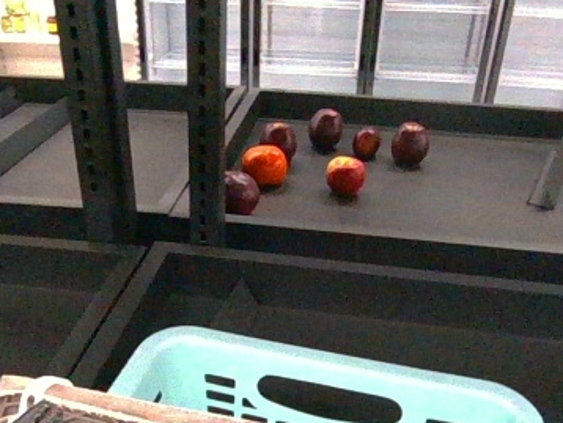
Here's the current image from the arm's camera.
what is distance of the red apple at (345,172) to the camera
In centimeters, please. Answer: 120.8
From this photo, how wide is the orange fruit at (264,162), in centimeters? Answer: 8.5
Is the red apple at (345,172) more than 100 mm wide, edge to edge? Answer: No.
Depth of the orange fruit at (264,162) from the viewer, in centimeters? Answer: 120.7
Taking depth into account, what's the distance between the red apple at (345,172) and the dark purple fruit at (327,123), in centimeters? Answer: 26.9
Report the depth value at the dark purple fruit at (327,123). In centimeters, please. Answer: 142.9
